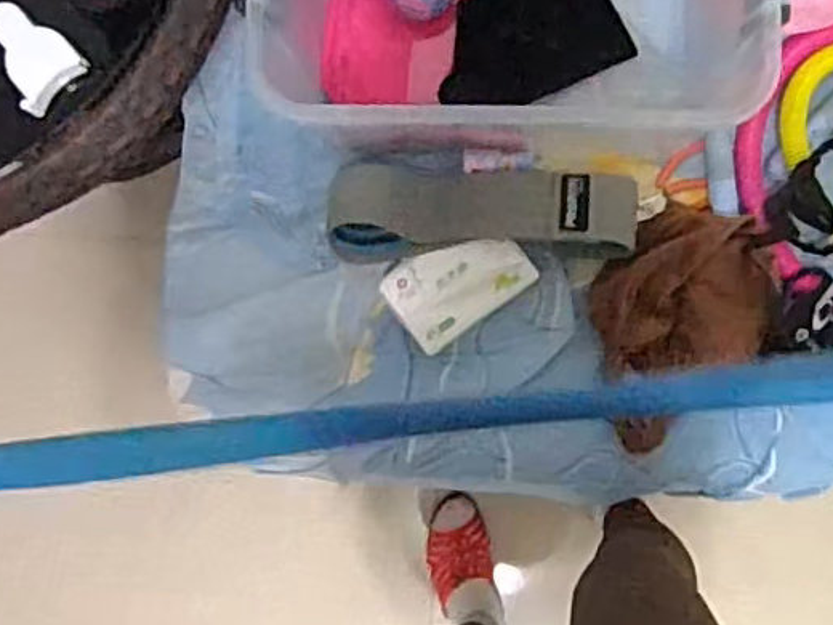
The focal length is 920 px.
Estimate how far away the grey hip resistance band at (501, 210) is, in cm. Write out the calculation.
Opposite edges: (328, 208), (639, 208)
Physical size ~ 32.0 cm
Size in the image = 639 - 328 = 311 px
Distance = focal length * physical size / size in the image = 920 * 32.0 / 311 = 94.7 cm
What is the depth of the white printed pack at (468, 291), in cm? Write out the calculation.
Opposite edges: (401, 326), (516, 243)
Physical size ~ 14.7 cm
Size in the image = sqrt((516 - 401)**2 + (326 - 243)**2) = 142 px
Distance = focal length * physical size / size in the image = 920 * 14.7 / 142 = 95.2 cm
